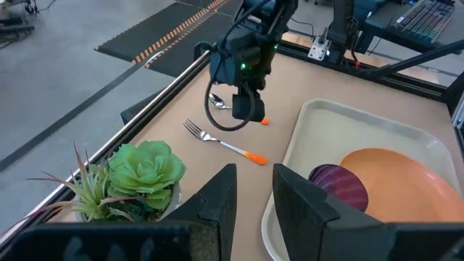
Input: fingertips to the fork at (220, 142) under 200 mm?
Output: No
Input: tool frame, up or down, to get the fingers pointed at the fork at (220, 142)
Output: Down
